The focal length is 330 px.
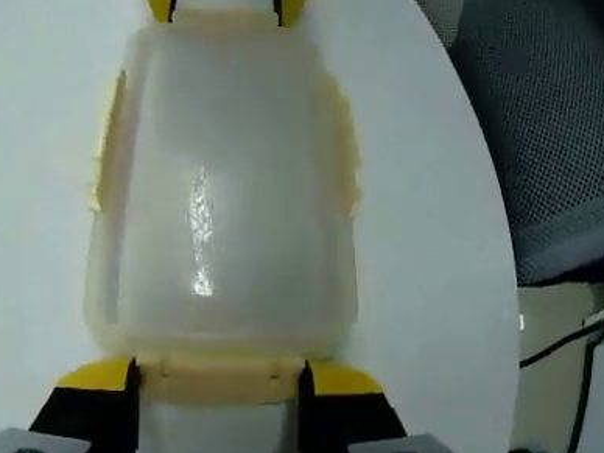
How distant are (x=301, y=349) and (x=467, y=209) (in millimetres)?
123

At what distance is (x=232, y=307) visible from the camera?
13.2 centimetres

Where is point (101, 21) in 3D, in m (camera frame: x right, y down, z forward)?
(-0.125, -0.139, 0.158)

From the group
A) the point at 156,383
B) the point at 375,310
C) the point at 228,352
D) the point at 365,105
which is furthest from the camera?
the point at 365,105

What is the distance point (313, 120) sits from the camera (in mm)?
165

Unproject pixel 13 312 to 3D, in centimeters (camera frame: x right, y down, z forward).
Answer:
(-12.9, 4.3, 10.5)

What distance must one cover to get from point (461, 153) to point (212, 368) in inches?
7.18

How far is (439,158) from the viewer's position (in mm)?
182

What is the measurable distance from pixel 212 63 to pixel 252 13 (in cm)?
5.6

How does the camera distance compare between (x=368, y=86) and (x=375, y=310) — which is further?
(x=368, y=86)

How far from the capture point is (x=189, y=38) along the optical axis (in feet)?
0.541

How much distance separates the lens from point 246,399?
0.378 ft

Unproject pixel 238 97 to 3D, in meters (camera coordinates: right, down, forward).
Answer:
(-0.031, -0.067, 0.159)

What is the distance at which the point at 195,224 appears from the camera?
0.449ft

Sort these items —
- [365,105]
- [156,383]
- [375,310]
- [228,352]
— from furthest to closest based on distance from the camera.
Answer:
[365,105], [375,310], [228,352], [156,383]

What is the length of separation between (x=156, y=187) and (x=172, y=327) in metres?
0.063

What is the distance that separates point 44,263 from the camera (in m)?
0.115

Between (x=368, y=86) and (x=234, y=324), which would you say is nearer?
(x=234, y=324)

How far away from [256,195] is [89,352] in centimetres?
10.2

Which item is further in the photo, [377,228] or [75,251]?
[377,228]

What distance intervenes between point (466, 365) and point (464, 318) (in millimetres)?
26

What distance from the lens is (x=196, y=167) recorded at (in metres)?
0.144

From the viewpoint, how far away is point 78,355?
110 mm
